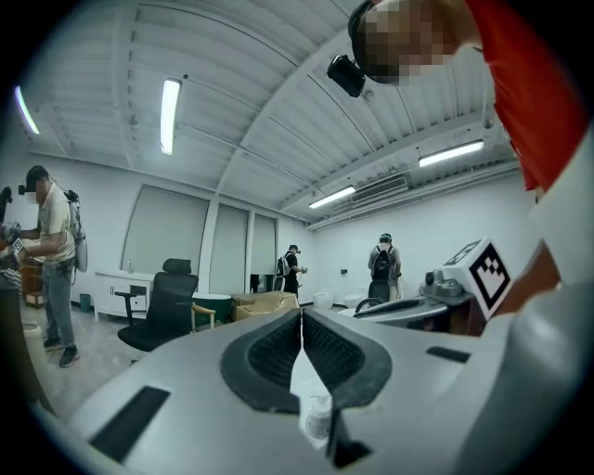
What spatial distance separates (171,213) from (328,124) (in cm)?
336.9

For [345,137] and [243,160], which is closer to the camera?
[345,137]

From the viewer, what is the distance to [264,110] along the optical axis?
1.299m

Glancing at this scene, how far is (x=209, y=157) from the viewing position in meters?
2.091

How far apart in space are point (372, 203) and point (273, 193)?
2493 millimetres

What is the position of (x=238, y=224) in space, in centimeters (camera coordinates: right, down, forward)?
(-147.3, -34.5, 334.0)

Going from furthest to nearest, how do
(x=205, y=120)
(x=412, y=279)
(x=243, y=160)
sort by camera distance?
1. (x=412, y=279)
2. (x=243, y=160)
3. (x=205, y=120)

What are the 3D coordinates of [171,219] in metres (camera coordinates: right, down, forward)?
(-2.659, -0.387, 2.340)

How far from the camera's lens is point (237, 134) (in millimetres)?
1732

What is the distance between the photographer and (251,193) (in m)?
3.368

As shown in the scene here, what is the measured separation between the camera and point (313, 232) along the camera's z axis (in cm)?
489.3

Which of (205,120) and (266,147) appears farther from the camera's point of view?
(266,147)

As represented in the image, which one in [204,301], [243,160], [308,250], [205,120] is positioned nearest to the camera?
[205,120]

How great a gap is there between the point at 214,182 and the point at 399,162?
392.0cm

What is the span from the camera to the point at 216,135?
1.533m

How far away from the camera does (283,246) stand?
396.4 centimetres

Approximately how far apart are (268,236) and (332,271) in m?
2.213

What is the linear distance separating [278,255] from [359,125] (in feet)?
10.985

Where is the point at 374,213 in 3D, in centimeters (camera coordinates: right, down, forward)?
(207.8, -65.2, 349.9)

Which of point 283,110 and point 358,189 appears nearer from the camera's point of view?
point 283,110

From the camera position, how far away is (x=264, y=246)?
144.56 inches

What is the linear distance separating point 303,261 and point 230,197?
2.800 meters

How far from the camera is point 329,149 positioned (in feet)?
6.880
